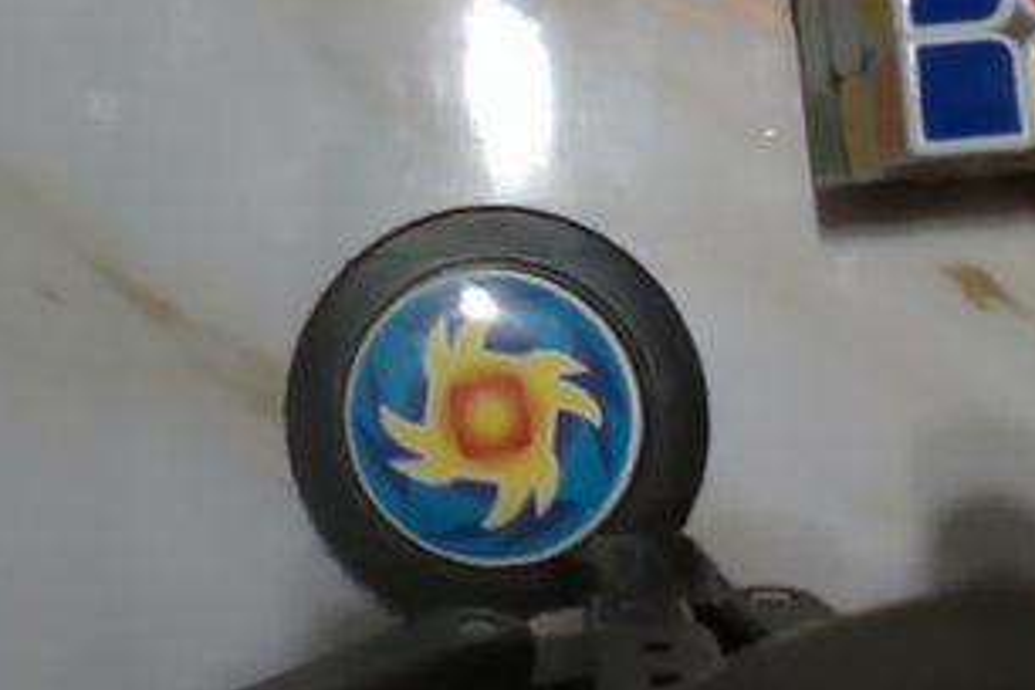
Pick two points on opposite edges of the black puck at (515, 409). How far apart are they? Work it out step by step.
Physical size ≈ 7.2 cm
Endpoints: (285, 409), (705, 409)
Apparent size = 705 - 285 = 420 px
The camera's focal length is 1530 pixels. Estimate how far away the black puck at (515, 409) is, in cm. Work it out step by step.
Distance = focal length · physical size / apparent size = 1530 · 7.2 / 420 = 26.2 cm
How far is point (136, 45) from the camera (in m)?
0.295
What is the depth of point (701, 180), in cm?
28.9
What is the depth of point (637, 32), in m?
0.292
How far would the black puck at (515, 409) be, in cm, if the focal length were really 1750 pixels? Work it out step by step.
Distance = focal length · physical size / apparent size = 1750 · 7.2 / 420 = 30.0 cm
